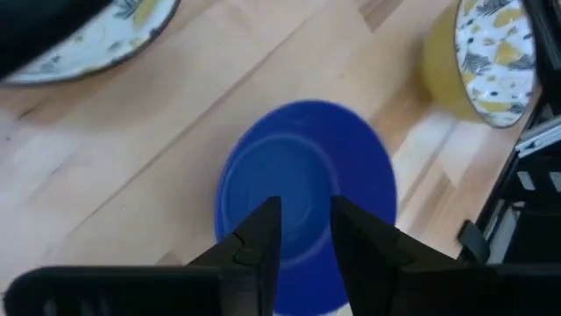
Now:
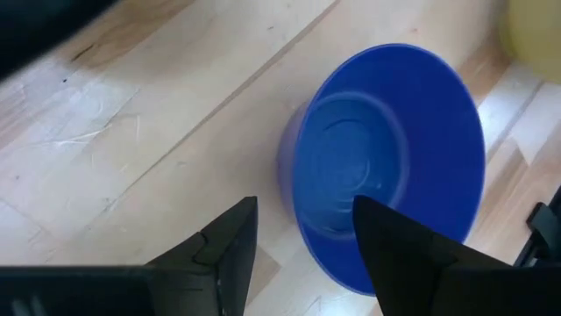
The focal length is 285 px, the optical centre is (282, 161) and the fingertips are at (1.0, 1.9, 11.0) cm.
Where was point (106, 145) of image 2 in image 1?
[50, 193]
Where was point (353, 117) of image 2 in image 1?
[287, 155]
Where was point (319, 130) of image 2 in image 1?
[256, 167]
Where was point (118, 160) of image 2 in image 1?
[63, 205]
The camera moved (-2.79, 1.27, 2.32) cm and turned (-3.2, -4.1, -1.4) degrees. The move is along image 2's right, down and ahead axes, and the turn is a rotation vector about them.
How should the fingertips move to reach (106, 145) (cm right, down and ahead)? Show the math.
In image 1: (50, 193)
Lens distortion: small
Without the rotation = (50, 193) rotated by (3.2, 4.1, 1.4) degrees = (82, 171)
Shift in y = 171 - 145 = 26 px
Pixels from centre = 171 - 161 = 10 px
Depth = (focal length × move down - pixels from centre × move ahead) / shift = (285 × 1.27 - 10 × 2.32) / 26 = (361.95 - 23.2) / 26 = 338.75 / 26 = 13.0 cm
Right of the camera = (x - centre x) × depth / focal length = (106 - 282) × 13.0 / 285 = -8.0 cm
Down from the camera = (y - centre y) × depth / focal length = (145 - 161) × 13.0 / 285 = -0.7 cm
Offset = (right, down, depth) - fingertips = (-8.0, -0.7, 13.0) - (1.0, 1.9, 11.0) = (-9.0, -2.6, 2.0) cm
Is that point where the fingertips would close? no
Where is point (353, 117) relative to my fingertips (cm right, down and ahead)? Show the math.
In image 1: (287, 155)
Lens distortion: small
Without the rotation = (287, 155) rotated by (3.2, 4.1, 1.4) degrees = (308, 139)
Shift in x = 308 - 353 = -45 px
Pixels from centre = 308 - 282 = 26 px
Depth = (focal length × move right - pixels from centre × move ahead) / shift = (285 × (-2.79) - 26 × 2.32) / (-45) = (-795.15 - 60.32) / (-45) = -855.47 / (-45) = 19.0 cm
Right of the camera = (x - centre x) × depth / focal length = (353 - 282) × 19.0 / 285 = 4.7 cm
Down from the camera = (y - centre y) × depth / focal length = (117 - 161) × 19.0 / 285 = -2.9 cm
Offset = (right, down, depth) - fingertips = (4.7, -2.9, 19.0) - (1.0, 1.9, 11.0) = (3.7, -4.8, 8.0) cm
Is that point where the fingertips would close? no
